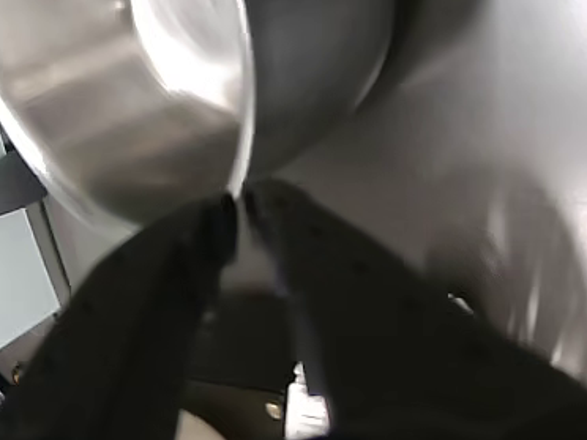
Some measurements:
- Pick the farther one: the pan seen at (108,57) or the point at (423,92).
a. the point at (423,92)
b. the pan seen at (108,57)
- b
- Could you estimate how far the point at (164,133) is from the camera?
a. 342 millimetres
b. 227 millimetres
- a
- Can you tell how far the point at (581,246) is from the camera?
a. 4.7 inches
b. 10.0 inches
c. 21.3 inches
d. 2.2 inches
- b
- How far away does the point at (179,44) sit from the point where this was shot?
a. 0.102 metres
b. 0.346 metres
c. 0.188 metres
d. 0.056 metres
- b
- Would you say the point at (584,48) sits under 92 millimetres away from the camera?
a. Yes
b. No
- b
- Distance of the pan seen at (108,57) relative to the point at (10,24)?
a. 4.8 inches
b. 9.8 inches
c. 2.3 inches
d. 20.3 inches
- c
